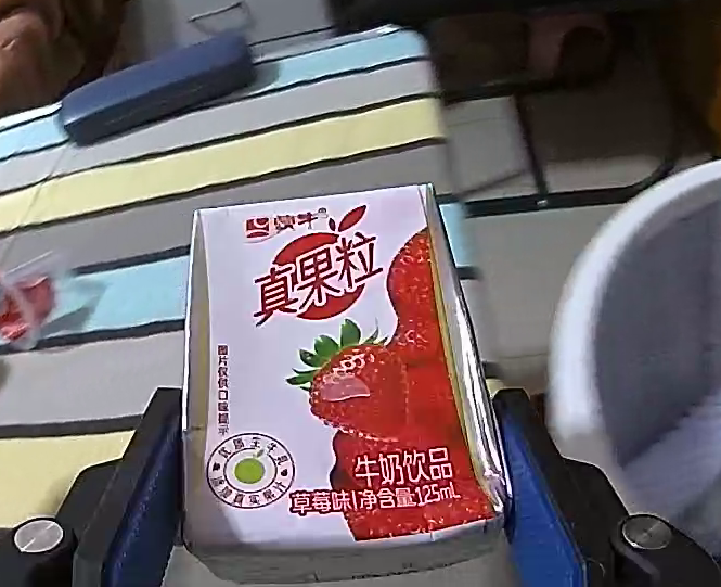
The spot at pixel (406, 466) — depth? [mm]
Answer: 102 mm
How far are the spot at pixel (402, 229) and the spot at pixel (530, 37) from each other? [mm]
Answer: 1294 mm
What distance is the spot at pixel (21, 187) from the camera at? [mm]
Answer: 409 mm
Would you say the spot at pixel (378, 62) lies more than 800 mm from where the camera is? (Y/N)
Answer: N
